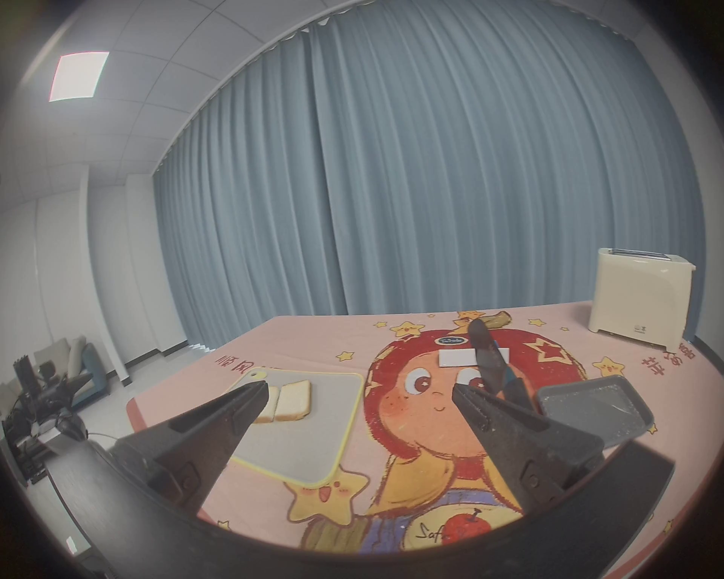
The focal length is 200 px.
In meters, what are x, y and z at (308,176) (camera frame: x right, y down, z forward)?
(-0.310, -0.659, 1.016)

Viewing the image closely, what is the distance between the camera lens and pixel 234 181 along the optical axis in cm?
123.9

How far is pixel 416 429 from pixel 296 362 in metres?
0.28

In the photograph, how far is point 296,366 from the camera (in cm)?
37.4

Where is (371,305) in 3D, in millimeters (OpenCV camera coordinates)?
(54, 92, 1132)

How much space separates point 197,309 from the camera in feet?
6.33

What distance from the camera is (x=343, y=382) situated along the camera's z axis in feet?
1.00

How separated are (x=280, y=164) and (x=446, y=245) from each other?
1124 mm

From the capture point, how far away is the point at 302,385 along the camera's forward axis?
29.3cm

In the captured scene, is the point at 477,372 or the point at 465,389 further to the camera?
the point at 477,372

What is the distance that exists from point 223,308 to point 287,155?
151.9cm

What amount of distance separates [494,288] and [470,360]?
0.76 metres

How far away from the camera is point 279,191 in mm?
1136

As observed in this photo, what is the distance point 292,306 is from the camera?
1349 mm

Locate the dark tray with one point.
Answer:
(596, 407)

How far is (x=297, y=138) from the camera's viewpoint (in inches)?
38.49

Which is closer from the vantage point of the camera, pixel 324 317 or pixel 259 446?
pixel 259 446

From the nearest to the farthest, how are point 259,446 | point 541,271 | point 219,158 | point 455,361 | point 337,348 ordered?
point 259,446 → point 455,361 → point 337,348 → point 541,271 → point 219,158
